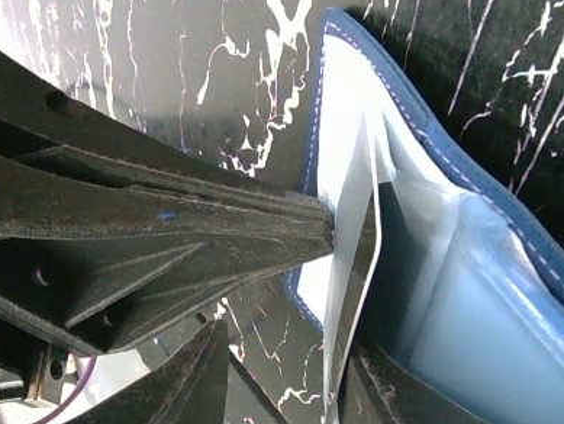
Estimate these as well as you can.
Looking at this photo, what's the depth of the point at [164, 90]?
A) 0.259 m
B) 0.158 m
Answer:
A) 0.259 m
how far away is the point at [560, 289] from the camera in this shot
A) 0.145 m
B) 0.066 m
C) 0.098 m
D) 0.214 m
Answer:
C) 0.098 m
How far from the camera would you say the point at [195, 145] is?
A) 0.424 m
B) 0.249 m
C) 0.146 m
Answer:
B) 0.249 m
Camera distance of the point at [122, 172]?
A) 0.069 m
B) 0.099 m
C) 0.144 m
Answer:
C) 0.144 m
